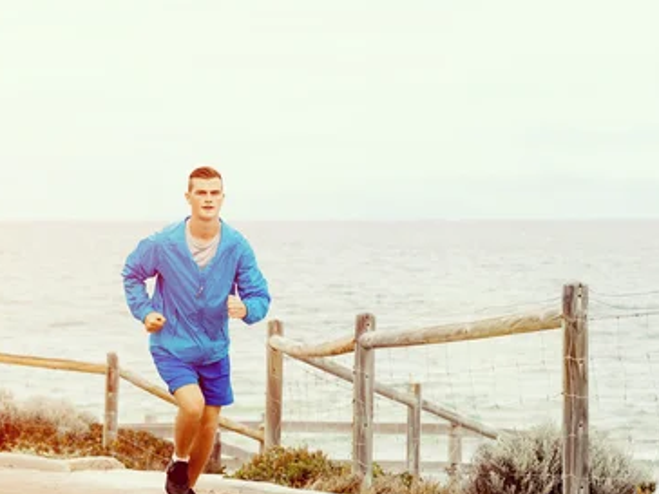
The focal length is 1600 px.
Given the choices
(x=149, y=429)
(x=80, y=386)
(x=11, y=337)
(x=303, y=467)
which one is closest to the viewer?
(x=303, y=467)

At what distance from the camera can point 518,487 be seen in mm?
11380

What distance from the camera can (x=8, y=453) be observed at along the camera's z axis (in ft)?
58.9

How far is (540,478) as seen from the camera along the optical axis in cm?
1133

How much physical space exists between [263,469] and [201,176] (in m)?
4.09

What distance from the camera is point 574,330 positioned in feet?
34.1

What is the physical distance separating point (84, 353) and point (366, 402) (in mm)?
56949

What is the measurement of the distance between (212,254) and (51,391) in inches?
1600

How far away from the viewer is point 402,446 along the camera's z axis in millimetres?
36816

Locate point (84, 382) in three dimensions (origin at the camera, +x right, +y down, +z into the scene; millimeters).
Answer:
(-8187, 4532, 53473)

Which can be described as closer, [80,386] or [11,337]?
[80,386]

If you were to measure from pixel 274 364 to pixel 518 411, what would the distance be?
95.0ft

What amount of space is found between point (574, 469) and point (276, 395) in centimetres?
502

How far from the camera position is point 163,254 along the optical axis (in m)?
10.6

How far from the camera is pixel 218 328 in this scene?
1078cm

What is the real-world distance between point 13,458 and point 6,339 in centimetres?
5905

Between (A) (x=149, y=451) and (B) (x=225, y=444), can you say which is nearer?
(A) (x=149, y=451)

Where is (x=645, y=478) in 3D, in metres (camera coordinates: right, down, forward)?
(2.21, 1.62, 11.21)

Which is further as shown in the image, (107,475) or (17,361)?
(17,361)

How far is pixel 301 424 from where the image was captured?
26373 millimetres

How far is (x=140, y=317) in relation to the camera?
35.1 ft

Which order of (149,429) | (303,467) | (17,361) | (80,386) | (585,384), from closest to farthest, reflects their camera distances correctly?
(585,384)
(303,467)
(17,361)
(149,429)
(80,386)

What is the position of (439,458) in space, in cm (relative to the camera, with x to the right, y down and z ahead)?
(252, 487, 3685)
